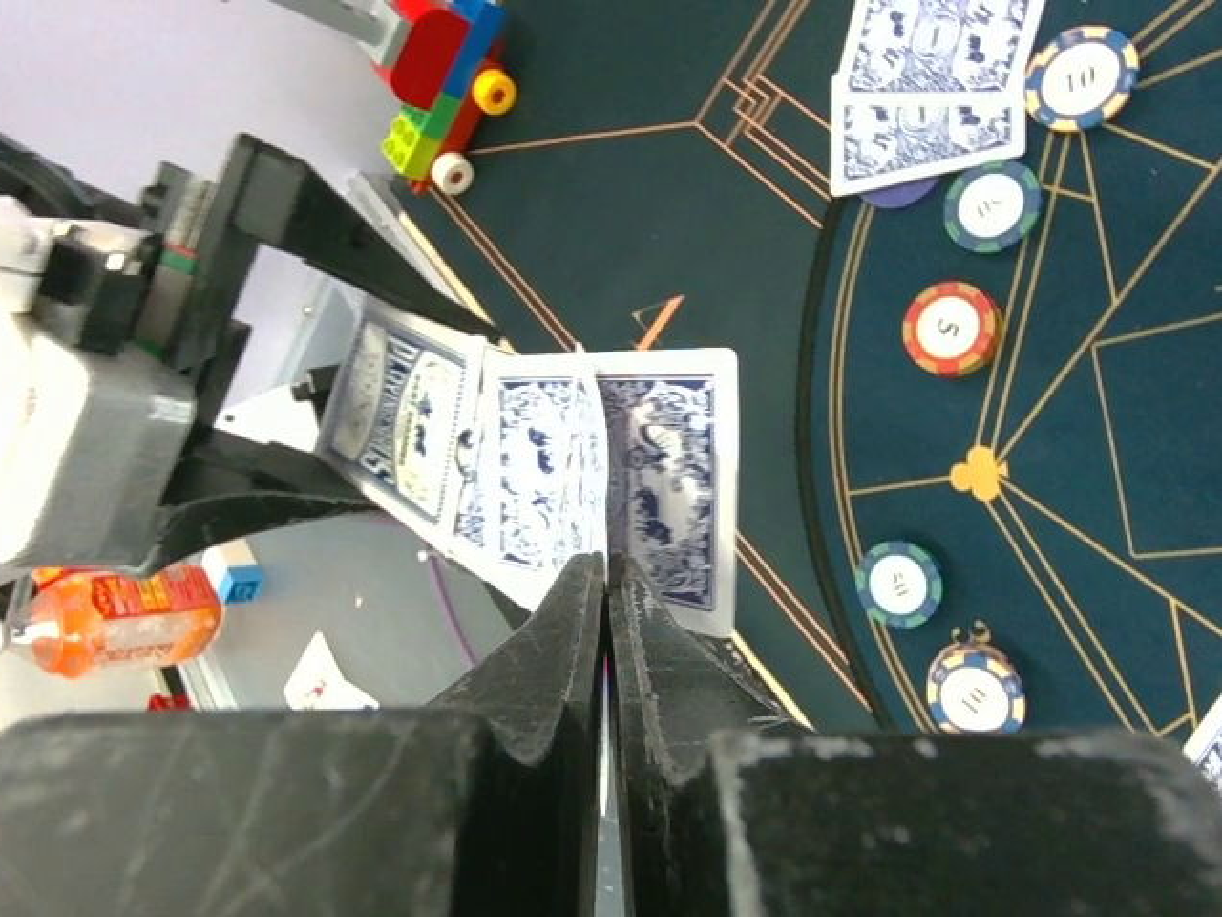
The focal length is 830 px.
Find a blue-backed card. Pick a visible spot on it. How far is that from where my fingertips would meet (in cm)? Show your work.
Where the fingertips would meet: at (602, 617), depth ≈ 14.8 cm
Blue-backed card: at (667, 390), depth ≈ 16.8 cm
Forward = object depth - fingertip depth = 16.8 - 14.8 = 2.0 cm
Right of the fingertips ≈ 1.3 cm
Down from the fingertips ≈ -4.2 cm
Total distance = √(forward² + right² + down²) = √(2.0² + 1.3² + (-4.2)²) = 4.8 cm
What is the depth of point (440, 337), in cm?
25.1
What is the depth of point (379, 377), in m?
0.28
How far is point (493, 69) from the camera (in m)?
0.56
